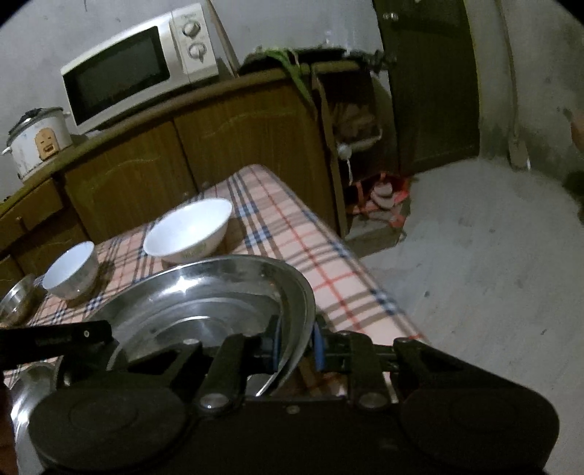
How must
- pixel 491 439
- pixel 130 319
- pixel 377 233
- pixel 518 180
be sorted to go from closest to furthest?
pixel 491 439 → pixel 130 319 → pixel 377 233 → pixel 518 180

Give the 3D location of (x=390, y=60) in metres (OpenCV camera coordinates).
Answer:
(0.307, -0.621, 0.658)

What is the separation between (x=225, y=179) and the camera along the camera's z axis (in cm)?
65.5

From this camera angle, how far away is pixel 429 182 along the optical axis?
135.3 cm

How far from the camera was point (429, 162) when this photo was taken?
1.450 metres

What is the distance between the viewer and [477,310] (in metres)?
0.674

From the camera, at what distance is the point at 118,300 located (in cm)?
20.3

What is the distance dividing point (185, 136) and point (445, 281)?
887 millimetres

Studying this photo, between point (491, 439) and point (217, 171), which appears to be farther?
point (217, 171)

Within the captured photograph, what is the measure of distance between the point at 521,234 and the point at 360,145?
0.810 m

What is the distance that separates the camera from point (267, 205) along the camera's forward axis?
1.510ft

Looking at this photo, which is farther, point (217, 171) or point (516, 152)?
point (516, 152)

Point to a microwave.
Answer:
(134, 69)

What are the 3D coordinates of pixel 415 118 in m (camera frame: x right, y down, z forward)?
(0.687, -0.775, 1.269)

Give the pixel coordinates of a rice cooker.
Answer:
[37, 140]

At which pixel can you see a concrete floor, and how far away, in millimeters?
(474, 274), 784 millimeters

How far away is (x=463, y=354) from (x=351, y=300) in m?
0.562

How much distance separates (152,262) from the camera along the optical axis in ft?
1.349

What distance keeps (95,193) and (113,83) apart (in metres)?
0.317

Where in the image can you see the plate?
[204, 303]

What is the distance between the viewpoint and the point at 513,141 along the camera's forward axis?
1296 mm
